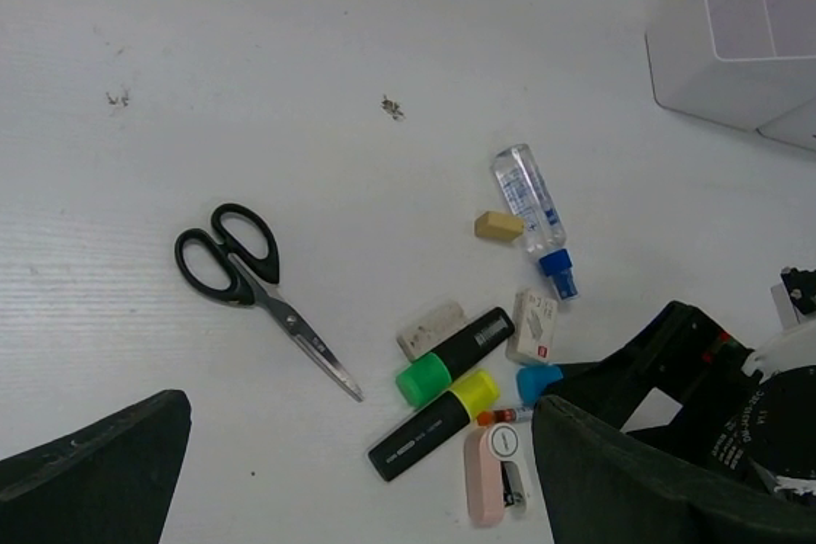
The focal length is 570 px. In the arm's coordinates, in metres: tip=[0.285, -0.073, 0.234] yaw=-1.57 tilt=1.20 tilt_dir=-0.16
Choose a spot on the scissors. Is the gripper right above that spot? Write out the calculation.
Scissors: pixel (243, 268)
Going straight down, the gripper lands at: (233, 461)
Error right in the picture ≈ -0.004 m
Error up in the picture ≈ 0.123 m
Picture right, in the arm's axes = (cos(yaw), sin(yaw)) = (cos(-1.57), sin(-1.57)) = (0.001, -1.000)
Picture up, in the arm's axes = (-sin(yaw), cos(yaw)) = (1.000, 0.001)
Move = error right × picture right + error up × picture up = -0.004 × (0.001, -1.000) + 0.123 × (1.000, 0.001) = (0.123, 0.004) m
New position = tip + move = (0.285, -0.073) + (0.123, 0.004) = (0.408, -0.069) m
Length of the move = √(0.123² + 0.004²) = 0.123 m
Lined up (within 0.02 m)? 0.123 ≥ 0.02, so no
